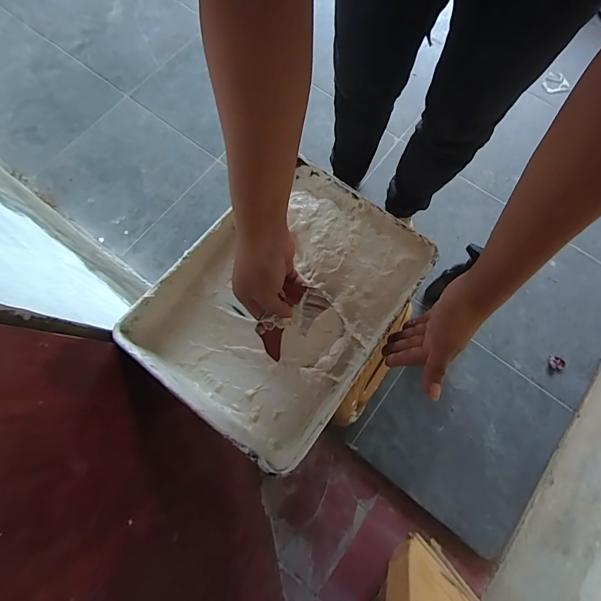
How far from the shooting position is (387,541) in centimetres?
89.3

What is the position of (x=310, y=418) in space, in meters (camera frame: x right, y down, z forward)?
(0.018, 0.154, 0.523)

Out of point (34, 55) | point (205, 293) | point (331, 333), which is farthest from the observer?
point (34, 55)

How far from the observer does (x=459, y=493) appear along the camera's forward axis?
0.857 meters

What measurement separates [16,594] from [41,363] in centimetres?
16.1

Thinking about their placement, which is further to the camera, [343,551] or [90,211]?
[90,211]

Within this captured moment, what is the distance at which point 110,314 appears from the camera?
0.588m

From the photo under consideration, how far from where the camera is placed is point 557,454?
34.61 inches

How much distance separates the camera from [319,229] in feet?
1.735

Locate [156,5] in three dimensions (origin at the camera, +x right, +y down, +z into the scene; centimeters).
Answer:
(-47.9, -100.0, 124.3)

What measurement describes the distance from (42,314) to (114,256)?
73.5cm

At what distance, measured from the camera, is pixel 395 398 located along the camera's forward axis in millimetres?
923

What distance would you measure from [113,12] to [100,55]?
18.2 centimetres

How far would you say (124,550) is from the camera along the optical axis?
1.379 feet

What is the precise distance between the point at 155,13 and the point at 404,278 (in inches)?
52.80

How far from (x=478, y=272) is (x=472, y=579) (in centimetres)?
82.6

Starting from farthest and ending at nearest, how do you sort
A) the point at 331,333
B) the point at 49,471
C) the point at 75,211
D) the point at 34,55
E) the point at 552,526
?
1. the point at 34,55
2. the point at 75,211
3. the point at 552,526
4. the point at 331,333
5. the point at 49,471

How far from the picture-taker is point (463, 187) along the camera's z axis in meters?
1.004

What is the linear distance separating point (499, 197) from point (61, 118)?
1324 millimetres

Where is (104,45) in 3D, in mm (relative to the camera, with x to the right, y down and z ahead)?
(-631, -840, 1238)

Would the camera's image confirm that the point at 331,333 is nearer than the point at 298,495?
Yes

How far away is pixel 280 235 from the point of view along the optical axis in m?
0.413

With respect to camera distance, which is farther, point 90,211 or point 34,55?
point 34,55
